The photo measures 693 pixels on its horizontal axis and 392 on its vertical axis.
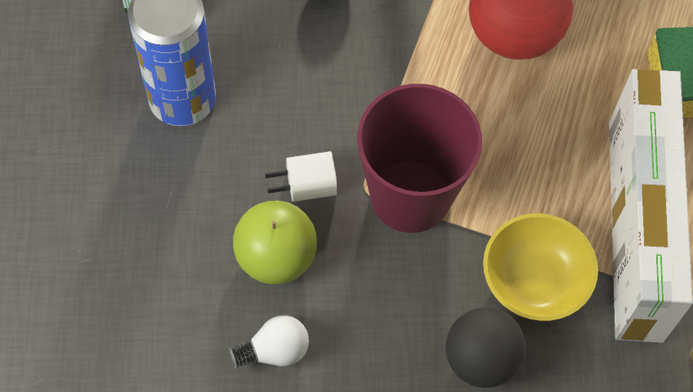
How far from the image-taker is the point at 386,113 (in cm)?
98.4

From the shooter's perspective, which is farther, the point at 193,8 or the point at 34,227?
the point at 34,227

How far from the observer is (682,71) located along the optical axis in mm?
1051

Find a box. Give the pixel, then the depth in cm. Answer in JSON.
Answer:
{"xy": [649, 207], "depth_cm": 94.7}

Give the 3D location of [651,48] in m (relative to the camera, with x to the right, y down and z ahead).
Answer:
(0.242, -0.117, 1.083)

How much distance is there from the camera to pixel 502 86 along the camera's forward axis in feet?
3.554

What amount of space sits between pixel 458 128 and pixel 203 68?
0.629ft

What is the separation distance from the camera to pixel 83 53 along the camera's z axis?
3.573 feet

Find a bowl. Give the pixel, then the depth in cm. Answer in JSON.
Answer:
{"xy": [540, 266], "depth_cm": 101.7}

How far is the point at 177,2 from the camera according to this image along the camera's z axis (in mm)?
954

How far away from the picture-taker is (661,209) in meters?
0.946

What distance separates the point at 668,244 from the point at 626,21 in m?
0.247

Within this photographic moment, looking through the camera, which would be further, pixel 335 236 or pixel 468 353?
pixel 335 236

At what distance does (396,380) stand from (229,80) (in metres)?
0.277

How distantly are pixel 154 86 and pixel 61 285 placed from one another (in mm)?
163

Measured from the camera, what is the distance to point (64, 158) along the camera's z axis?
105.1cm

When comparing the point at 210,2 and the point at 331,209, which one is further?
the point at 210,2

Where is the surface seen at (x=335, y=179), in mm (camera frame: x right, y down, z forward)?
(-8, -13, 1021)

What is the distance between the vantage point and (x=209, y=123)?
1066 mm
